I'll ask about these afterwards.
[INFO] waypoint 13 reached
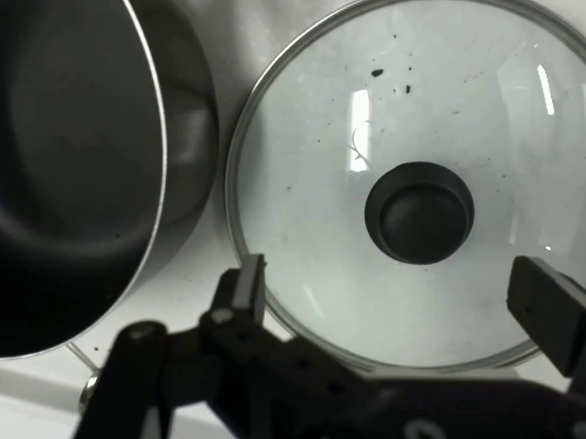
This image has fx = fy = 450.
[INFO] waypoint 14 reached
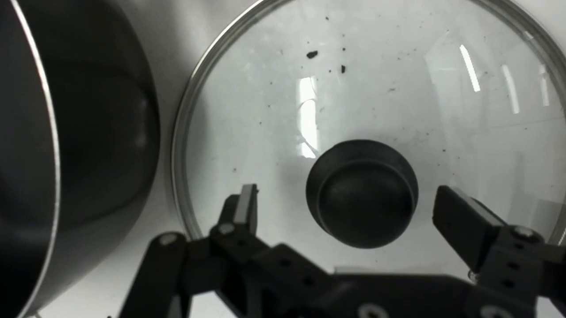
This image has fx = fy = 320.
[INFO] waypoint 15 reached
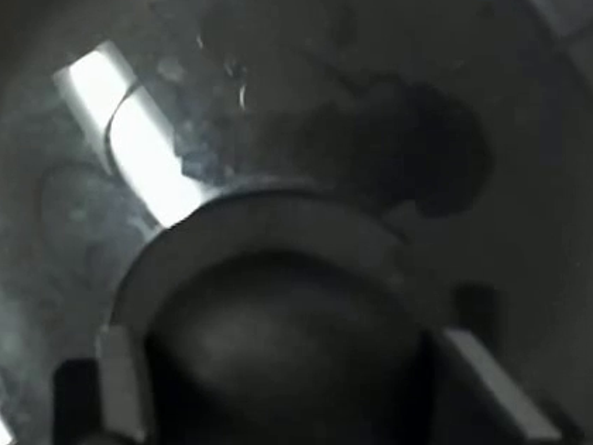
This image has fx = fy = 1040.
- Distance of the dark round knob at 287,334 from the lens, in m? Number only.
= 0.166
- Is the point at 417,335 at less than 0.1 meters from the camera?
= no
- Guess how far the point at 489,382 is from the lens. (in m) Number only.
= 0.156
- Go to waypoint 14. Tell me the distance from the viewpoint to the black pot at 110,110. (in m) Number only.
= 0.151
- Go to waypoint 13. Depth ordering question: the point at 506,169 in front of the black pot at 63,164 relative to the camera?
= yes
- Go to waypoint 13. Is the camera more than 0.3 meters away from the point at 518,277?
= no
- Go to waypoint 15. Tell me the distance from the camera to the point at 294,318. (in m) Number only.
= 0.166
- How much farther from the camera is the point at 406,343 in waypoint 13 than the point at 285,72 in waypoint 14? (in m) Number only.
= 0.110
